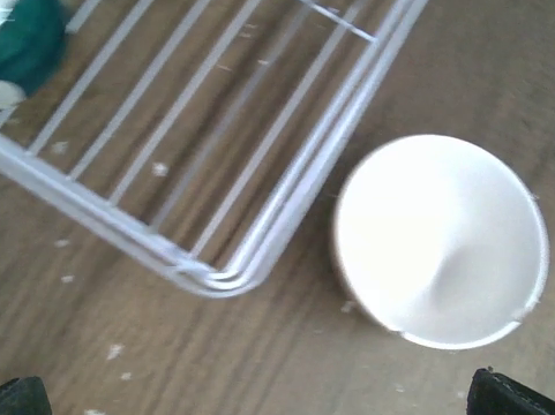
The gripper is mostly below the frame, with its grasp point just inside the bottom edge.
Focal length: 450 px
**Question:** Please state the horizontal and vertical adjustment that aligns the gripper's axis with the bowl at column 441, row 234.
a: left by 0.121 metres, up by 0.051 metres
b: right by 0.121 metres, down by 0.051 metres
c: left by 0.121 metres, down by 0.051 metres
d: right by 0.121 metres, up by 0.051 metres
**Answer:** b: right by 0.121 metres, down by 0.051 metres

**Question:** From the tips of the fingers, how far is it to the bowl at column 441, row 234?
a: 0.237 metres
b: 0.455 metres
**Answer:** a: 0.237 metres

